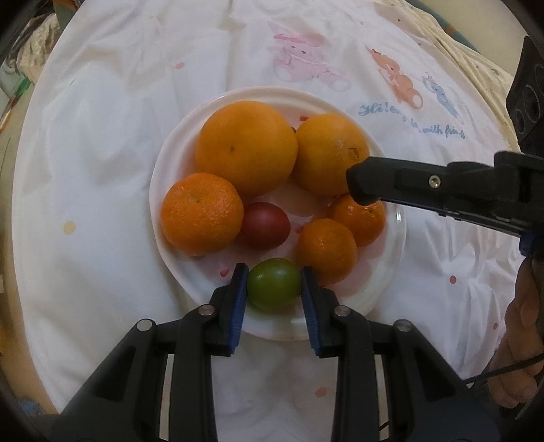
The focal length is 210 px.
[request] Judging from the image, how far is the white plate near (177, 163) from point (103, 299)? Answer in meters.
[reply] About 0.103 meters, straight-line.
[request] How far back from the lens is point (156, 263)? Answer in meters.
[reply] Point (156, 263) sits about 0.113 meters away.
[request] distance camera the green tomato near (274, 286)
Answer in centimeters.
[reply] Roughly 10.7 centimeters.
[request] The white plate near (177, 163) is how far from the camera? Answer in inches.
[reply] Close to 5.0 inches.
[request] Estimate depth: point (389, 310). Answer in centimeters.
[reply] The depth is 14.8 centimeters.
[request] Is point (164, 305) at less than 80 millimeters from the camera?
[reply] no
